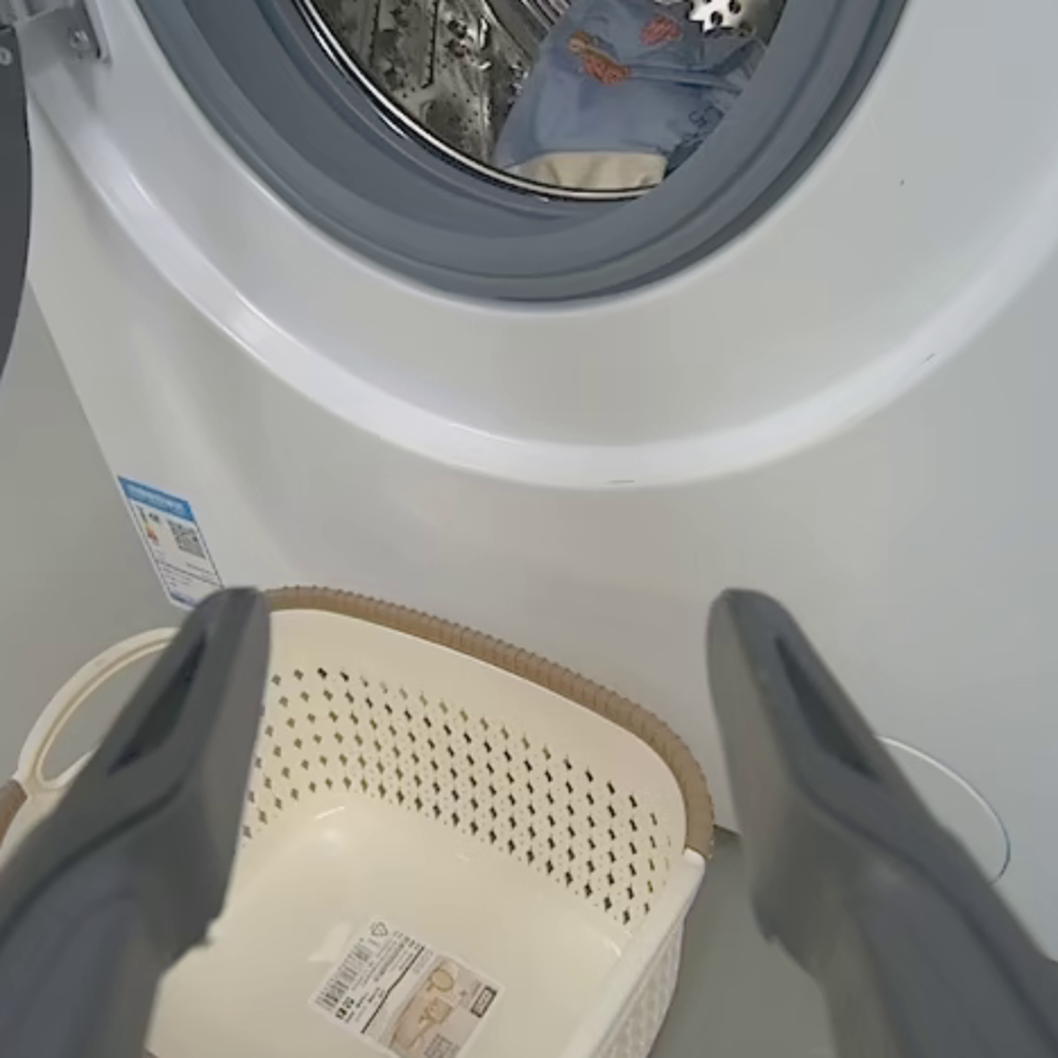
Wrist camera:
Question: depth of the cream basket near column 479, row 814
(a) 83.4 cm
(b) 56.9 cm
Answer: b

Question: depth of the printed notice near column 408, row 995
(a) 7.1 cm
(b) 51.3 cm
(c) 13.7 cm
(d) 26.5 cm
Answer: b

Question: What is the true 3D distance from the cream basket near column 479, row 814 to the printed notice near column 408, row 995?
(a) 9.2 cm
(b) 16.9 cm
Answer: a

